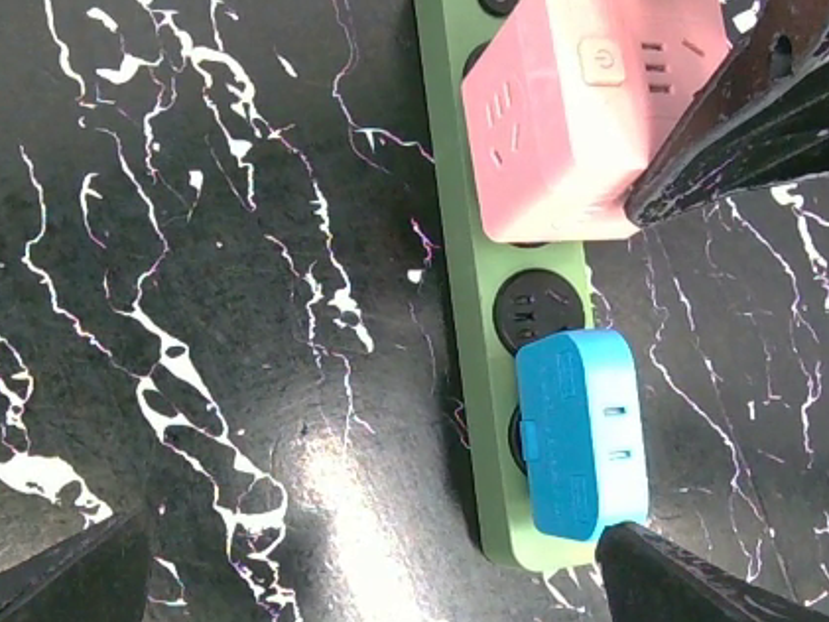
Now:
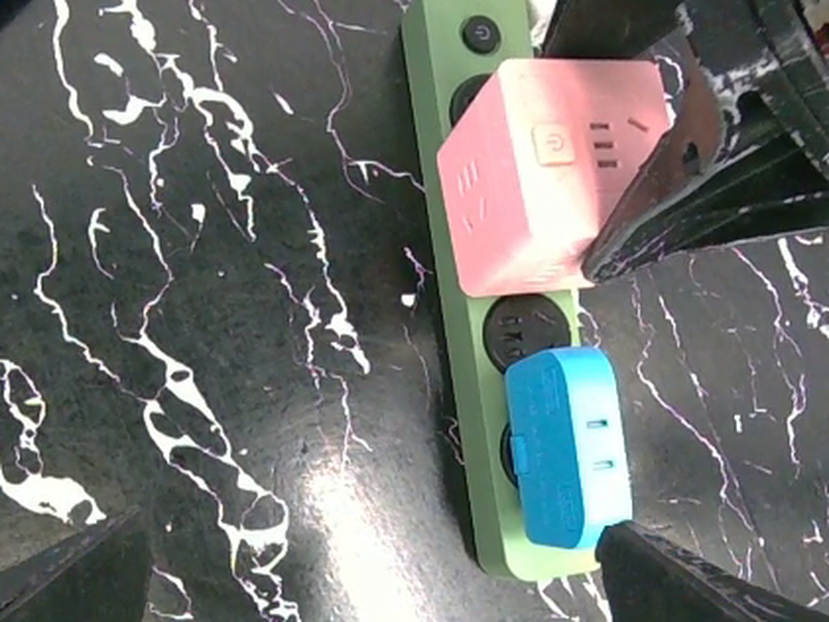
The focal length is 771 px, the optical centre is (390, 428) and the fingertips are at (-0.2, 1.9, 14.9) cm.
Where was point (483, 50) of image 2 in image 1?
[499, 12]
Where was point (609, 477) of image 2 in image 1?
[626, 467]
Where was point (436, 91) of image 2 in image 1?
[448, 54]
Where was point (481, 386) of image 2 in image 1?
[490, 368]
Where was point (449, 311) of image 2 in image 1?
[458, 288]
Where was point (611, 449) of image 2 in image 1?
[628, 438]
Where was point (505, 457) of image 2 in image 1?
[513, 443]
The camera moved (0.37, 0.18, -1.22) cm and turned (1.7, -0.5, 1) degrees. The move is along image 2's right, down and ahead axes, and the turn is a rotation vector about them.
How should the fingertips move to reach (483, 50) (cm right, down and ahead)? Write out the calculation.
In image 1: (499, 12)
Lens distortion: small
Corrected for the turn = (499, 12) rotated by (-1.7, 0.5, -1) degrees = (497, 39)
Shift in x = 497 - 483 = 14 px
Pixels from centre = 497 - 390 = 107 px
Depth = (focal length · move right - pixels from centre · move ahead) / shift = (771 · 0.37 - 107 · (-1.22)) / 14 = (285.27 - (-130.54)) / 14 = 415.81 / 14 = 29.7 cm
Right of the camera = (x - centre x) · depth / focal length = (483 - 390) · 29.7 / 771 = 3.6 cm
Down from the camera = (y - centre y) · depth / focal length = (50 - 428) · 29.7 / 771 = -14.6 cm
Offset = (right, down, depth) - fingertips = (3.6, -14.6, 29.7) - (-0.2, 1.9, 14.9) = (3.8, -16.5, 14.8) cm
Between the fingers? no
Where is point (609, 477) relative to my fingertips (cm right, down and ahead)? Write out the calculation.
In image 1: (626, 467)
Lens distortion: small
Corrected for the turn = (626, 467) rotated by (-1.7, 0.5, -1) degrees = (635, 486)
Shift in x = 635 - 609 = 26 px
Pixels from centre = 635 - 390 = 245 px
Depth = (focal length · move right - pixels from centre · move ahead) / shift = (771 · 0.37 - 245 · (-1.22)) / 26 = (285.27 - (-298.9)) / 26 = 584.17 / 26 = 22.5 cm
Right of the camera = (x - centre x) · depth / focal length = (609 - 390) · 22.5 / 771 = 6.4 cm
Down from the camera = (y - centre y) · depth / focal length = (477 - 428) · 22.5 / 771 = 1.4 cm
Offset = (right, down, depth) - fingertips = (6.4, 1.4, 22.5) - (-0.2, 1.9, 14.9) = (6.6, -0.5, 7.6) cm
Between the fingers? no
